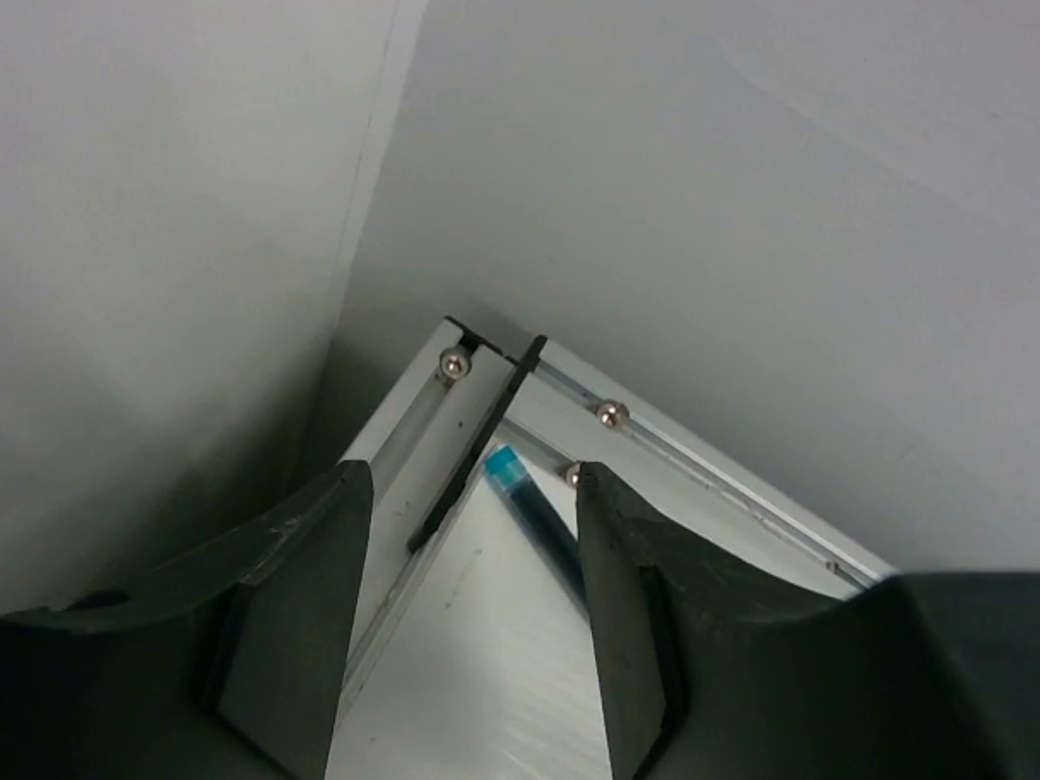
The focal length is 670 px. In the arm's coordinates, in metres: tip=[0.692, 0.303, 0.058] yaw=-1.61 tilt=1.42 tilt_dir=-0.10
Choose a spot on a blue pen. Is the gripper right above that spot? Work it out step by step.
Blue pen: at (505, 469)
Going straight down, the gripper lands at: (395, 570)
Error right in the image: about 0.022 m
Error up in the image: about 0.020 m
Image right, in the arm's axes = (cos(yaw), sin(yaw)) = (cos(-1.61), sin(-1.61)) = (-0.039, -0.999)
Image up, in the arm's axes = (-sin(yaw), cos(yaw)) = (0.999, -0.039)
Move = error right * image right + error up * image up = 0.022 * (-0.039, -0.999) + 0.020 * (0.999, -0.039) = (0.019, -0.023) m
Goal = tip + move = (0.692, 0.303) + (0.019, -0.023) = (0.711, 0.280) m
Distance to move = sqrt(0.019^2 + (-0.023)^2) = 0.030 m
Lined up (within 0.02 m)? 0.030 >= 0.02, so no
